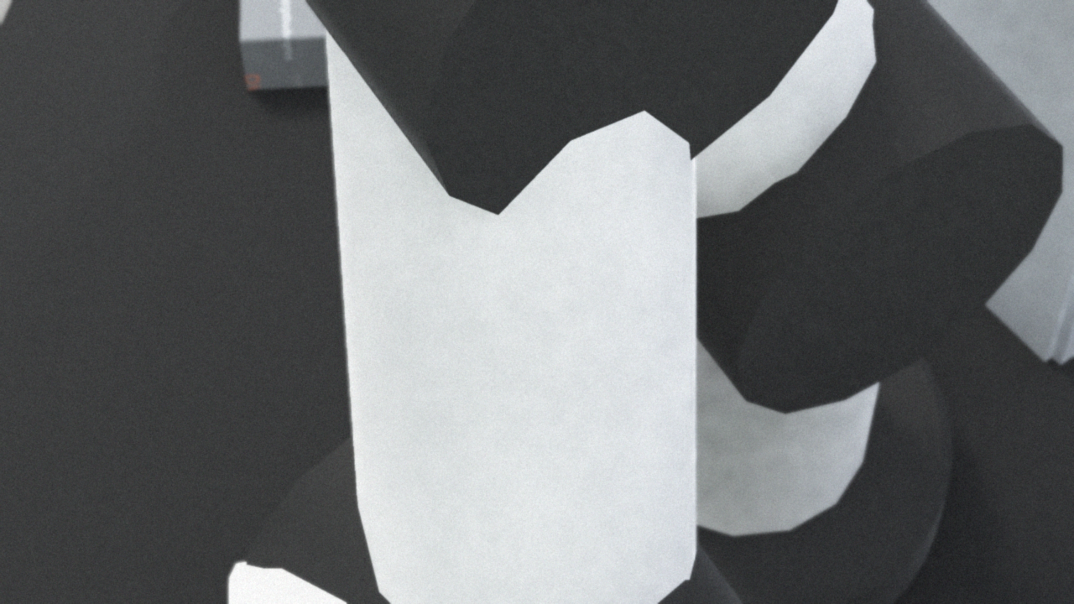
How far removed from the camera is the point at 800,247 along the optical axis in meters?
0.602

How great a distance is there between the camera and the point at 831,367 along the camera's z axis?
662mm

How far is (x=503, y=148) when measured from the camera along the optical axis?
49.7cm

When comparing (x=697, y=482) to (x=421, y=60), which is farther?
(x=697, y=482)

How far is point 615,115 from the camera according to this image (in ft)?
1.675

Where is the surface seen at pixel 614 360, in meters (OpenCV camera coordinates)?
(0.017, 0.013, 0.536)

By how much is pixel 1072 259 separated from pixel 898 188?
0.222 metres

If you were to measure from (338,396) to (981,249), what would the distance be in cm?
27.5

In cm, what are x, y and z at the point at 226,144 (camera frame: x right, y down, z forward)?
(-11.8, -6.0, 91.6)

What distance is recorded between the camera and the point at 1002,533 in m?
0.819

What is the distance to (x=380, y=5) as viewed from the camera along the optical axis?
47.7cm

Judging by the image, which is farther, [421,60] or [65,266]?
[65,266]

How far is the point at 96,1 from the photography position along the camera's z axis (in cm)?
95.7

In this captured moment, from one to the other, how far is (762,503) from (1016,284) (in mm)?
146

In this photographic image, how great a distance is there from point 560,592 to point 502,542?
0.76 inches

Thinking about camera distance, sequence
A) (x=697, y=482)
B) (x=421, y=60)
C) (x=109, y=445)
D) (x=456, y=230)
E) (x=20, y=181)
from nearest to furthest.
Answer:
(x=421, y=60)
(x=456, y=230)
(x=697, y=482)
(x=109, y=445)
(x=20, y=181)

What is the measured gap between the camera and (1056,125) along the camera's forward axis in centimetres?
77.6

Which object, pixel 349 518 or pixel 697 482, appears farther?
pixel 697 482

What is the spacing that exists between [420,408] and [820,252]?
0.406 ft

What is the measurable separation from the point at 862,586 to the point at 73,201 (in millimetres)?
332

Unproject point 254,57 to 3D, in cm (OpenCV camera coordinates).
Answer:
(-10.7, -9.3, 91.5)

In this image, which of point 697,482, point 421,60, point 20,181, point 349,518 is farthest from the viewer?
point 20,181

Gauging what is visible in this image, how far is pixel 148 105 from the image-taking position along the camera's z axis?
0.927 meters
